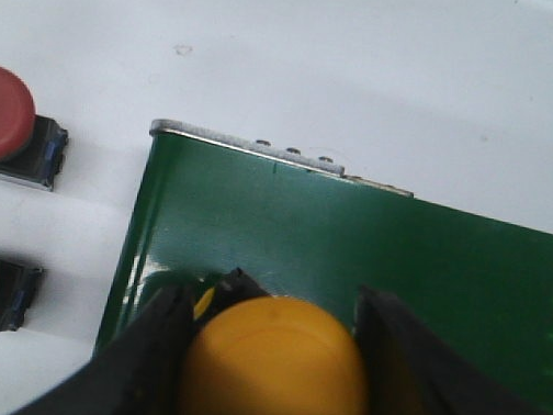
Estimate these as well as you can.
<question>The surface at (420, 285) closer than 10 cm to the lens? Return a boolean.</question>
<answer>false</answer>
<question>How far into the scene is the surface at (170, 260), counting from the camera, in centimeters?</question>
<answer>20.6 cm</answer>
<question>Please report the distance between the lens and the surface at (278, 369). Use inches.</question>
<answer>4.1 in</answer>
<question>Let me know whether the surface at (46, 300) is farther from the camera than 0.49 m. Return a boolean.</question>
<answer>false</answer>
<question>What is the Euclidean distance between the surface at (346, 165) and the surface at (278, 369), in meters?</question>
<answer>0.206 m</answer>
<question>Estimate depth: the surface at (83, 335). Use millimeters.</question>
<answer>259 mm</answer>
